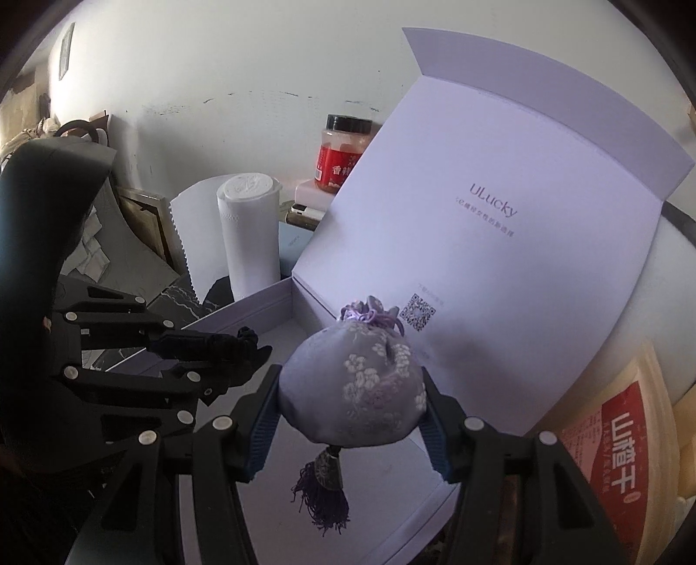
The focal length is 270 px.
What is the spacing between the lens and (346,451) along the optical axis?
191mm

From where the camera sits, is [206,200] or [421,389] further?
[206,200]

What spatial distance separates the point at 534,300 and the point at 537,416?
74 mm

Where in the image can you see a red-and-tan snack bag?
[631,452]

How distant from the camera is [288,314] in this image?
0.867 ft

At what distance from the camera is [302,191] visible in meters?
0.37

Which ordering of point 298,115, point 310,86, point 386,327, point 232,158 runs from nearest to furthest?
point 386,327 < point 310,86 < point 298,115 < point 232,158

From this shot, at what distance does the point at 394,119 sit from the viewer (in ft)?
0.61

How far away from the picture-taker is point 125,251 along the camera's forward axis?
1.978 ft

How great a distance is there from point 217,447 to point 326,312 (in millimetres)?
161

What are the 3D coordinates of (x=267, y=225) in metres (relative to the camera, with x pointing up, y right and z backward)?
(0.065, -0.068, -0.219)

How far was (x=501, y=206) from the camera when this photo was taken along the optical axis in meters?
0.14

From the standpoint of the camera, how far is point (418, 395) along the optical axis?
9.1 centimetres

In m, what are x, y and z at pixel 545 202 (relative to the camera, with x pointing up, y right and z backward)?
(0.062, 0.126, -0.126)

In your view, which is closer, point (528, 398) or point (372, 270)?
point (528, 398)

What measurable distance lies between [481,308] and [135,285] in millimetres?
837

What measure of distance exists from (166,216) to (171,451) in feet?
2.72

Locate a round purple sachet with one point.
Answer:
(355, 391)

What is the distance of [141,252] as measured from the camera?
64.7 centimetres

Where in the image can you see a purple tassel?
(324, 500)
